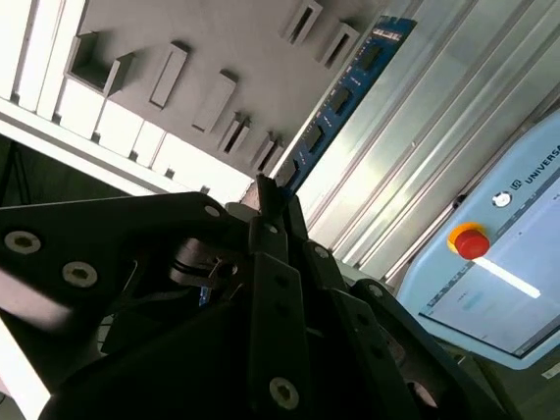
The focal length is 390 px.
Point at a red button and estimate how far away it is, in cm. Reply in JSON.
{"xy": [472, 244], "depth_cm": 37.6}
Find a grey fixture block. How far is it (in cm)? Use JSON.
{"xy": [171, 68], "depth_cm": 33.3}
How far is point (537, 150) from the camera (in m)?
0.34
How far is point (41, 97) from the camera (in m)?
0.36
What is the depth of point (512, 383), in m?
1.80
